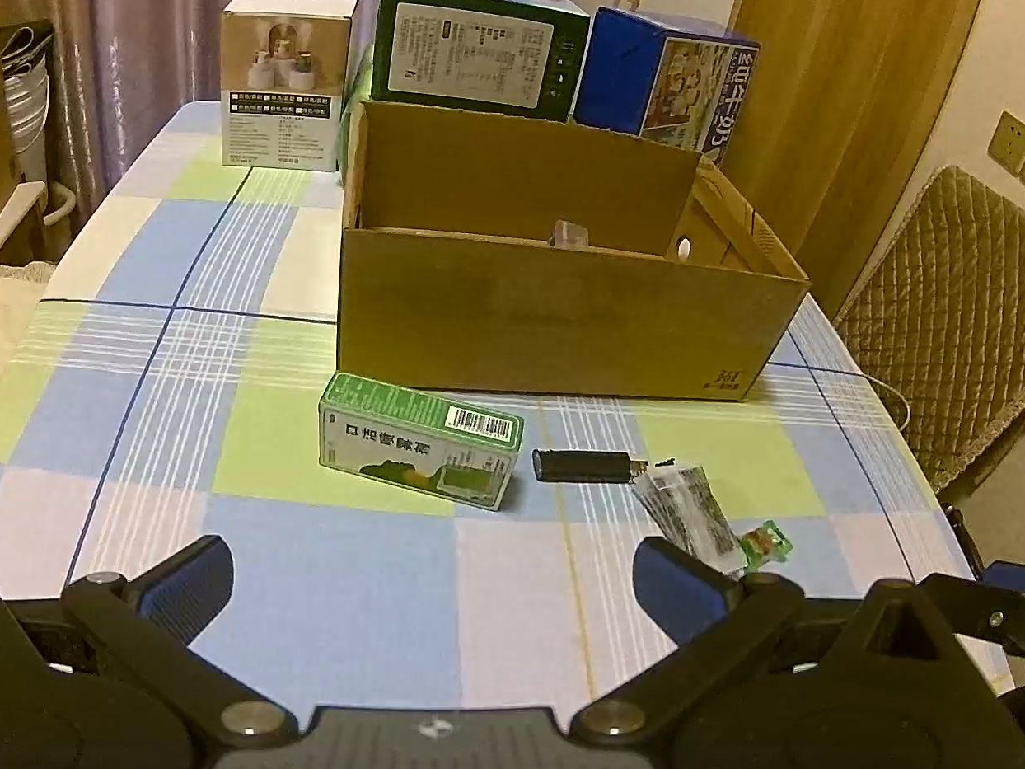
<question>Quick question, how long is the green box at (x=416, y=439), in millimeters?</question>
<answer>Around 112 millimeters, longest side.</answer>
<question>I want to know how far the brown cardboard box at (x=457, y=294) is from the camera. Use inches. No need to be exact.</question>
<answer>Somewhere near 15 inches.</answer>
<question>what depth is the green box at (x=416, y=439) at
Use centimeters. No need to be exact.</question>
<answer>34 centimeters or so.</answer>
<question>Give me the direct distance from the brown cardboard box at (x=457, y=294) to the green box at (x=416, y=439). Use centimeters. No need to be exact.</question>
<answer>About 10 centimeters apart.</answer>
